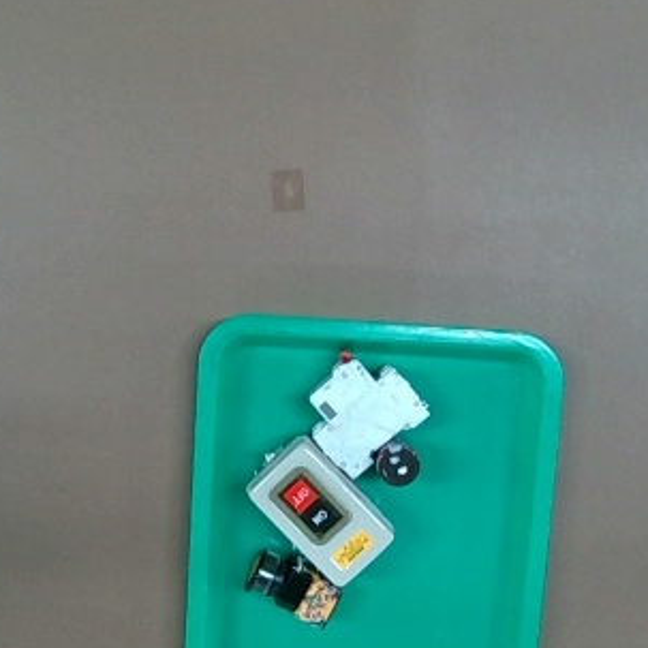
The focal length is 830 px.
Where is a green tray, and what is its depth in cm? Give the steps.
Location: (437, 625)
Endpoints: (191, 530), (545, 551)
Size in the image = √((545 - 191)² + (551 - 530)²) = 355 px
True size ≈ 26.1 cm
Depth = focal length · true size / size in the image = 830 · 26.1 / 355 = 61.0 cm
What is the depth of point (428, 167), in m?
0.61
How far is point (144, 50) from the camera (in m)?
0.59
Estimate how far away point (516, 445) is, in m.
0.62
